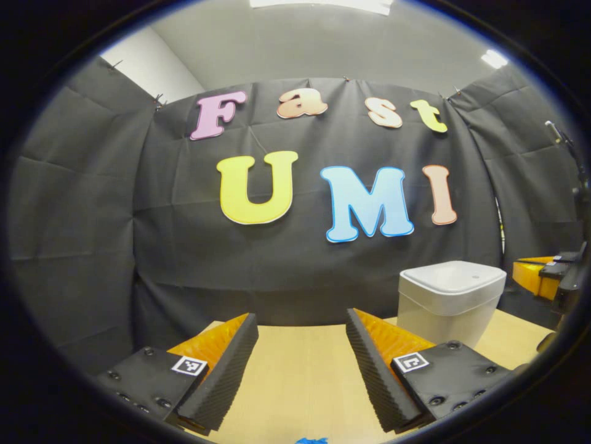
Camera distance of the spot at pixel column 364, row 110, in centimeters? 72.3cm.
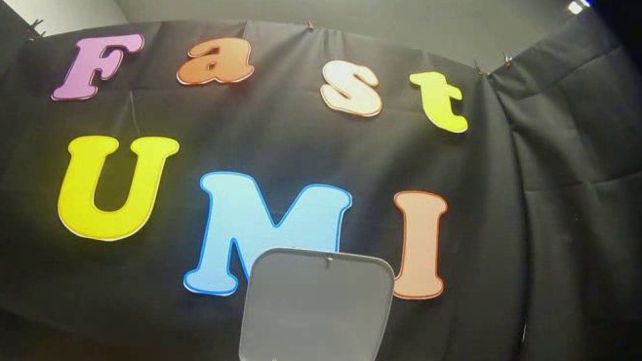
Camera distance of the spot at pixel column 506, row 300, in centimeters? 71.1cm.
